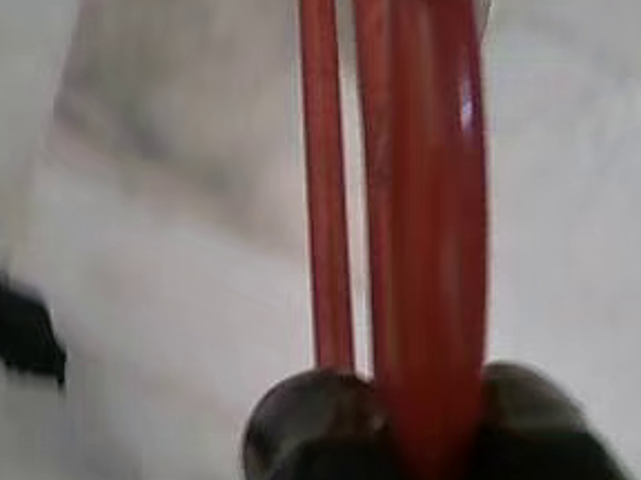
<question>Which is closest to the camera between the spot at 506,405 and the spot at 225,367?</question>
<answer>the spot at 506,405</answer>
<question>Range to the spot at 428,43? Round it.</question>
<answer>around 8 centimeters</answer>
<question>I want to know how far the spot at 521,325 is from the camera. Round it.</question>
<answer>around 62 centimeters</answer>
<question>Depth of the spot at 281,252 from the viewer? Round it.</question>
<answer>around 65 centimeters</answer>
<question>how far is the spot at 428,43 from the spot at 281,252 in real life
Round it.</question>
<answer>around 57 centimeters</answer>
<question>Find the depth of the spot at 156,214. Round it.</question>
<answer>around 67 centimeters</answer>
<question>Please determine how far apart the spot at 156,214 and the spot at 196,385 are. Round it.</question>
<answer>around 13 centimeters</answer>
<question>Estimate depth: the spot at 196,385. Round it.</question>
<answer>around 64 centimeters</answer>
